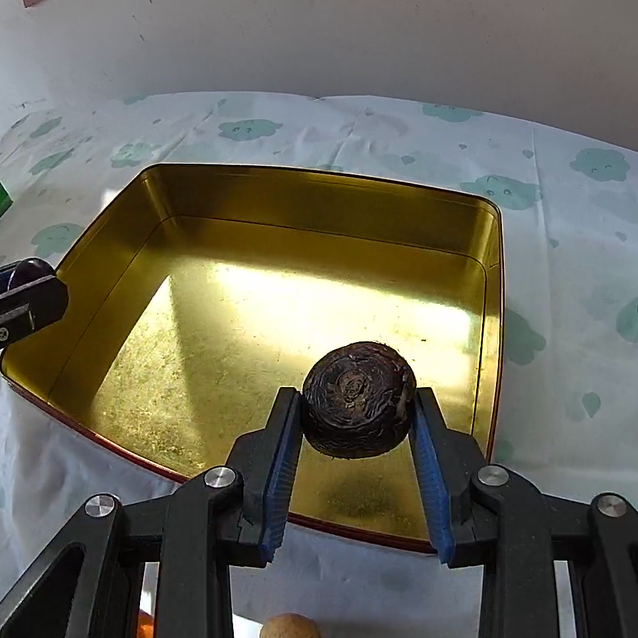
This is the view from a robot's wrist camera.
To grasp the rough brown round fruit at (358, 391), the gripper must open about 0.030 metres.
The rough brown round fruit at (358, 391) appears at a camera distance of 0.111 metres.
